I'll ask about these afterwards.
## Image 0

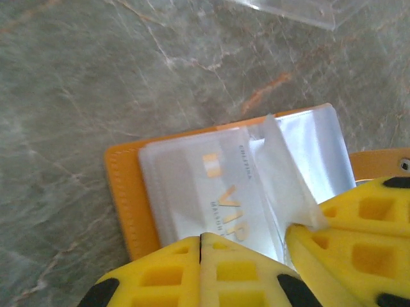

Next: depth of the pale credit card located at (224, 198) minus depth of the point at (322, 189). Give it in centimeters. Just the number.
-3.9

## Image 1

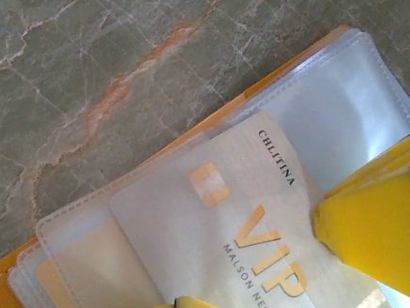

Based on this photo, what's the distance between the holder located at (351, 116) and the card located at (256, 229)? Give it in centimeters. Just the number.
5.9

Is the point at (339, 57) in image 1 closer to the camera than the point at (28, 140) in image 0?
nope

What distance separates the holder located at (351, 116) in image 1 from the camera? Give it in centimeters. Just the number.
13.5

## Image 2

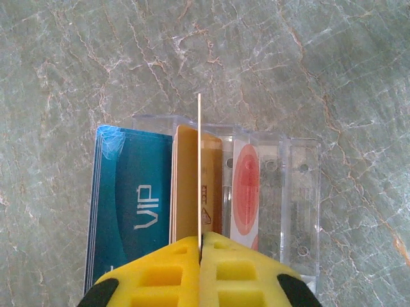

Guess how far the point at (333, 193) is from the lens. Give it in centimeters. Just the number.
18.5

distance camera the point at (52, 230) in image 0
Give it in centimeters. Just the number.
9.3

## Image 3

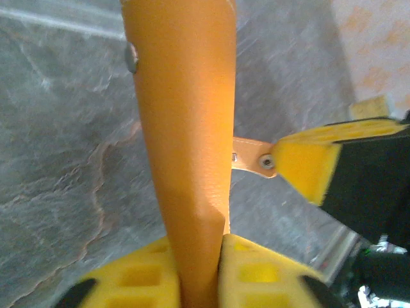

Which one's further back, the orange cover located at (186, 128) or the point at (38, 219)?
point at (38, 219)

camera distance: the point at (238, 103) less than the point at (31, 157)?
nope

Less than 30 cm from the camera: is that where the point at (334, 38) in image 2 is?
yep

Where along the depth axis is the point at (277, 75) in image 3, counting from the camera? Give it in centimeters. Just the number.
30.2

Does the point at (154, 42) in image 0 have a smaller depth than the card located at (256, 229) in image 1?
nope

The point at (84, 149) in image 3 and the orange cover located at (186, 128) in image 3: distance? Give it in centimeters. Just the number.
9.3

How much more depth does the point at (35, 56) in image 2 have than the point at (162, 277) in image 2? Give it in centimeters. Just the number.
20.1

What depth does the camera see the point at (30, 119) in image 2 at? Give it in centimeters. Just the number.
26.7

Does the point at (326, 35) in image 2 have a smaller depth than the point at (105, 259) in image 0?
nope

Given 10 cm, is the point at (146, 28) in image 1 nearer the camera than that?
nope

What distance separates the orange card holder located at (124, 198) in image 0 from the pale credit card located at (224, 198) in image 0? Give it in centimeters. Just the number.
4.5

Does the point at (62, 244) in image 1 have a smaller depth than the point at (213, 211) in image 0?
yep

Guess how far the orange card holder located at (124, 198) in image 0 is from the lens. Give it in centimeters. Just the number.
10.5

